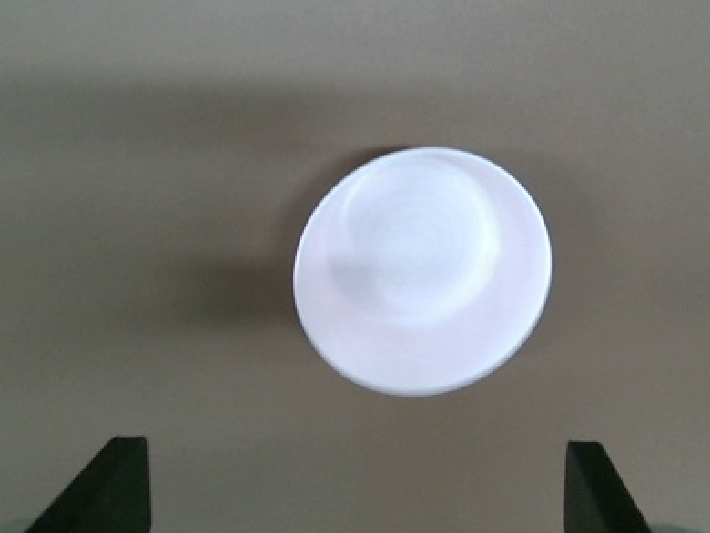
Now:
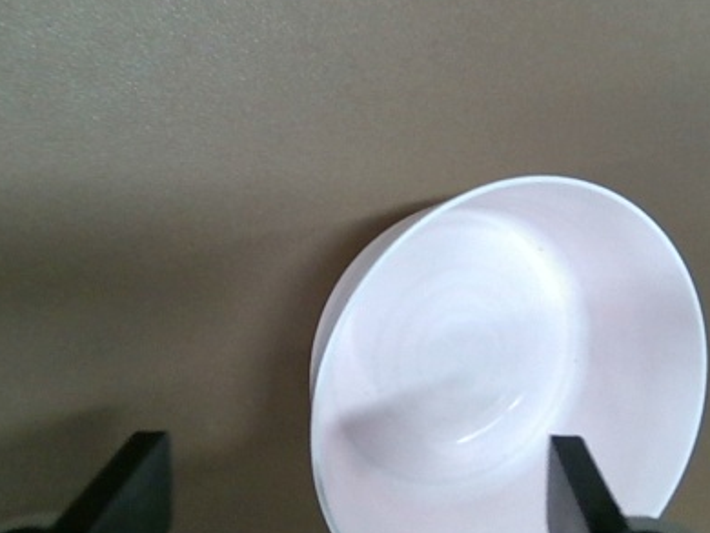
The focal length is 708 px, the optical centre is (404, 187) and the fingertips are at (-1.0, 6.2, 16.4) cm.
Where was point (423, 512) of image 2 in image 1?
[367, 329]
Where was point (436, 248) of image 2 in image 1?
[409, 175]
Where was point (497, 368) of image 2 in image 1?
[434, 259]
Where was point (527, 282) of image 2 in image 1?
[461, 210]
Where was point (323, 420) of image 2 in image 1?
[312, 256]
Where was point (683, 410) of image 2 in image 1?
[524, 317]
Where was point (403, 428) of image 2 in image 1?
[365, 276]
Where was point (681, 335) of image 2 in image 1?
[538, 274]
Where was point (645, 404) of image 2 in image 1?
[511, 307]
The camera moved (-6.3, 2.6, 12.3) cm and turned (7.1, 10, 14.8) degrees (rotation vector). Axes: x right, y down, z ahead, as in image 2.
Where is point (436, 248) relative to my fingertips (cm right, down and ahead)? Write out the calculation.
Same point in image 1: (409, 175)
Lens distortion: small
Corrected for the turn = (409, 175) rotated by (-7.1, -10, -14.8) degrees = (293, 278)
Parallax in x = 293 - 436 = -143 px
Pixels from centre = 293 - 404 = -111 px
Depth = (focal length × move right - pixels from centre × move ahead) / parallax = (708 × (-6.3) - (-111) × 12.3) / (-143) = (-4460.4 - (-1365.3)) / (-143) = -3095.1 / (-143) = 21.6 cm
Right of the camera = (x - centre x) × depth / focal length = (436 - 404) × 21.6 / 708 = 1.0 cm
Down from the camera = (y - centre y) × depth / focal length = (248 - 187) × 21.6 / 708 = 1.9 cm
From the fingertips = (right, down, depth) - fingertips = (1.0, 1.9, 21.6) - (-1.0, 6.2, 16.4) = (2.0, -4.3, 5.2) cm
Is that point where the fingertips would close? no
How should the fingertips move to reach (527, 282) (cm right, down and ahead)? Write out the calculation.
Same point in image 1: (461, 210)
Lens distortion: small
Corrected for the turn = (461, 210) rotated by (-7.1, -10, -14.8) degrees = (354, 298)
Parallax in x = 354 - 527 = -173 px
Pixels from centre = 354 - 404 = -50 px
Depth = (focal length × move right - pixels from centre × move ahead) / parallax = (708 × (-6.3) - (-50) × 12.3) / (-173) = (-4460.4 - (-615)) / (-173) = -3845.4 / (-173) = 22.2 cm
Right of the camera = (x - centre x) × depth / focal length = (527 - 404) × 22.2 / 708 = 3.9 cm
Down from the camera = (y - centre y) × depth / focal length = (282 - 187) × 22.2 / 708 = 3.0 cm
From the fingertips = (right, down, depth) - fingertips = (3.9, 3.0, 22.2) - (-1.0, 6.2, 16.4) = (4.9, -3.2, 5.8) cm
Is that point where the fingertips would close? no
